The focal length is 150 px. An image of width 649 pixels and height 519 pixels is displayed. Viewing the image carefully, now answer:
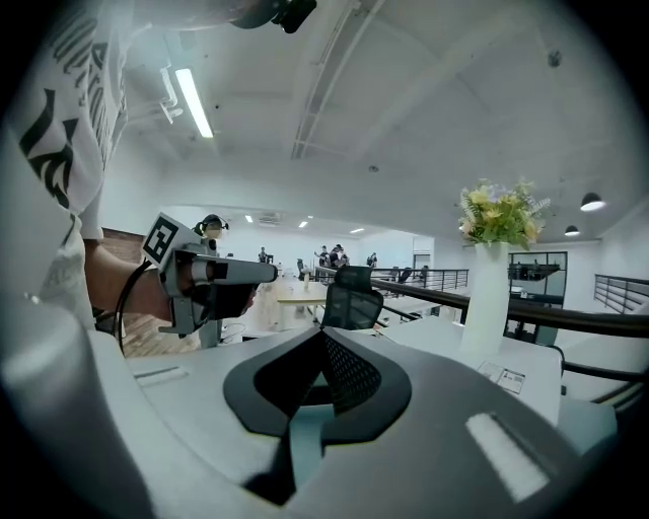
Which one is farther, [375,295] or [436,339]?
[375,295]

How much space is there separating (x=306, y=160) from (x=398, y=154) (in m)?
1.885

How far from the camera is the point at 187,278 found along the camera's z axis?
15.5 centimetres

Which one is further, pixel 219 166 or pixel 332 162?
pixel 332 162

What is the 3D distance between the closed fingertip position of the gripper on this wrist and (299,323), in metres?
2.715

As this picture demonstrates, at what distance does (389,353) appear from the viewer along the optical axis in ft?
0.229

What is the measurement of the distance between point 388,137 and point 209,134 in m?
2.866

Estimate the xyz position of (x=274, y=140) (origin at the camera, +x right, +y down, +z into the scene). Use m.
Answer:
(-0.975, -2.190, 2.460)

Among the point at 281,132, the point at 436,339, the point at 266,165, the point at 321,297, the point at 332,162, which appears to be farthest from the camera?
the point at 332,162

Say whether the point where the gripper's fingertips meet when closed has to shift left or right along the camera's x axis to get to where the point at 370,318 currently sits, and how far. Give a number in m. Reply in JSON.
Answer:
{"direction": "right", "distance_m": 0.286}

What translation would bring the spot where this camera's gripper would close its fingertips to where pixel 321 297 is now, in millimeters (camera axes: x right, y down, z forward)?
(-29, 432, 1573)

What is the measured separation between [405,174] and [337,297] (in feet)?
10.957

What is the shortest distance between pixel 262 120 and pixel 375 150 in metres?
2.135

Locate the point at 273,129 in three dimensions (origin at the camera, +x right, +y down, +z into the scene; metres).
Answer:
(-0.910, -2.201, 2.170)

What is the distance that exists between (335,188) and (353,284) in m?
2.714

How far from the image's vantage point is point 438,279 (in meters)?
4.440

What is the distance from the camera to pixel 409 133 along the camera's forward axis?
1962 mm

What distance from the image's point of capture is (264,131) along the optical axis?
7.188 feet

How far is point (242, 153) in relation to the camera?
2573 mm

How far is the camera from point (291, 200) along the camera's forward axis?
2.950 meters

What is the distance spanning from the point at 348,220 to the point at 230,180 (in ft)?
8.498

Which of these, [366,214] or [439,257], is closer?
[366,214]

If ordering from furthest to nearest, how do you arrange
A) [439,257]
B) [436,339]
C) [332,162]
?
[439,257]
[332,162]
[436,339]

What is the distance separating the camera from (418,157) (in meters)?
2.435

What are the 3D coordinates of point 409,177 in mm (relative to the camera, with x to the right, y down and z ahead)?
(1940, -1770, 3065)

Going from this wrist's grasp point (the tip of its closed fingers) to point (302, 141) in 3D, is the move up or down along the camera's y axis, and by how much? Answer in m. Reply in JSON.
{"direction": "up", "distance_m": 2.074}

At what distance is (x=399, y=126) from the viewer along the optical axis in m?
1.886
